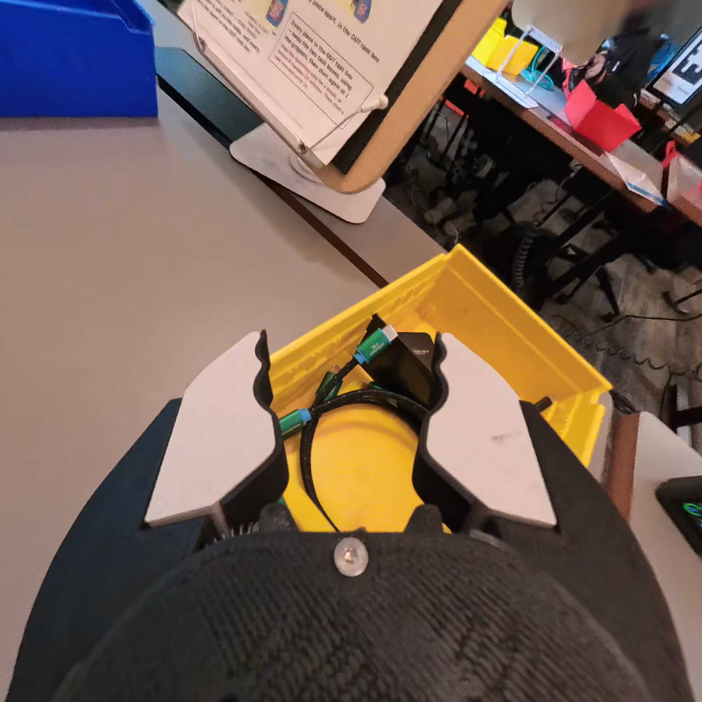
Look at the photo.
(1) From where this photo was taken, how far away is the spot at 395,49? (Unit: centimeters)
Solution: 27.0
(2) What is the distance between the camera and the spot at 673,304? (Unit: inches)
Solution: 98.1
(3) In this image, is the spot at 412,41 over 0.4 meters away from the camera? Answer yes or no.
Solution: No
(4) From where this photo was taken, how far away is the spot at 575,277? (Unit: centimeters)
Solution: 162.9
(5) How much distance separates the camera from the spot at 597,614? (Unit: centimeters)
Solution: 4.7
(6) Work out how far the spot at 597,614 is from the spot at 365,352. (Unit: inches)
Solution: 8.3
